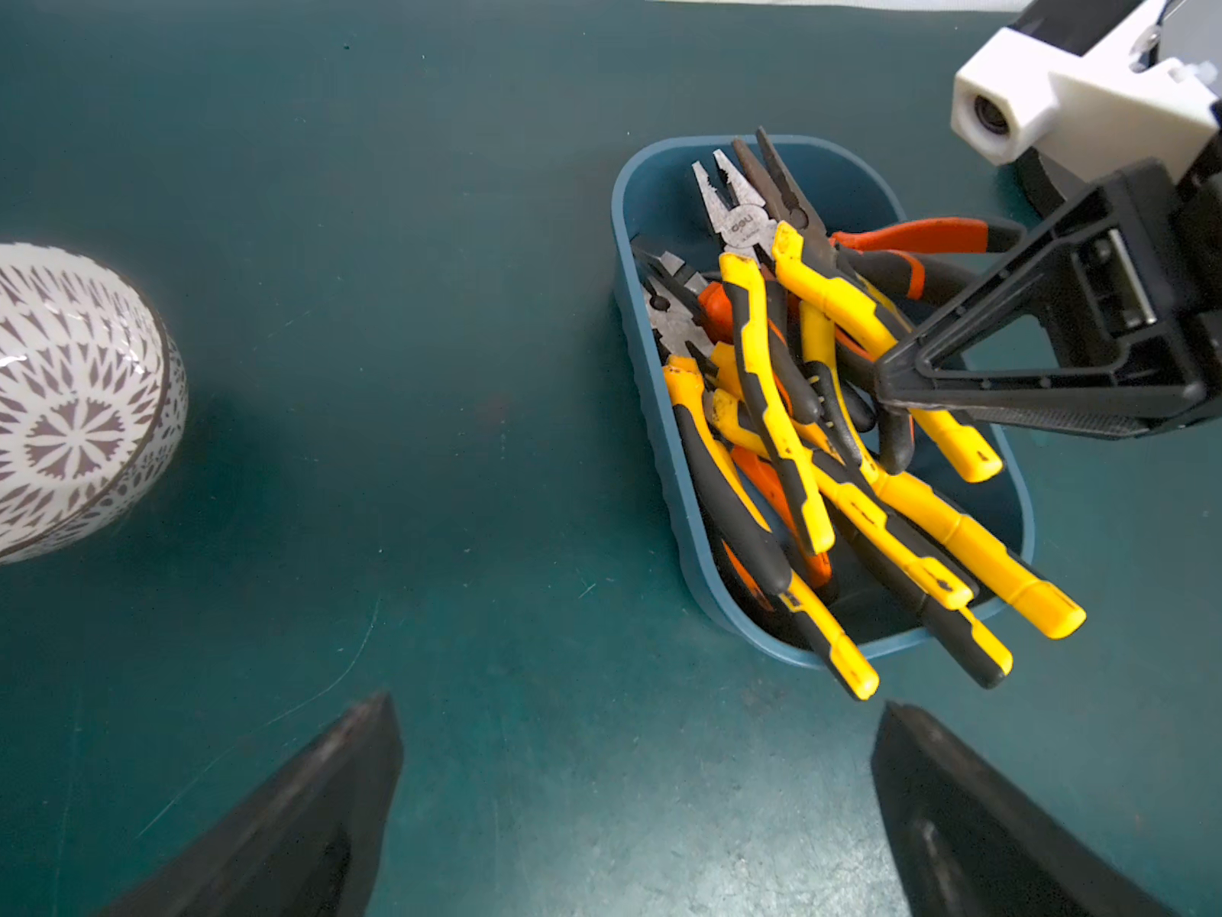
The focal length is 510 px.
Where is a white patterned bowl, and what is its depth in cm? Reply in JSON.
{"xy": [48, 371], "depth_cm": 21.5}
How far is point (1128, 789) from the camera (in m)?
0.267
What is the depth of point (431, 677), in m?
0.222
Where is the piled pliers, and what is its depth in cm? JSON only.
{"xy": [853, 491], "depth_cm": 21.0}
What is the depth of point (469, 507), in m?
0.248
